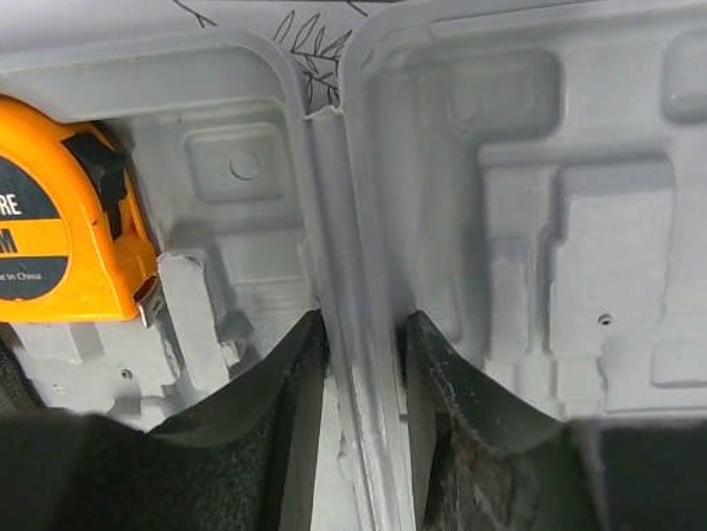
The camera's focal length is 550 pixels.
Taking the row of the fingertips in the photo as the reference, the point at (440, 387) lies below it.
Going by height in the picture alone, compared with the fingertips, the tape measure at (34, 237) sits higher.
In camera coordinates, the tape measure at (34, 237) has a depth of 5 in.
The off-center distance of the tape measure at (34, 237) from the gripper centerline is 3 in left.
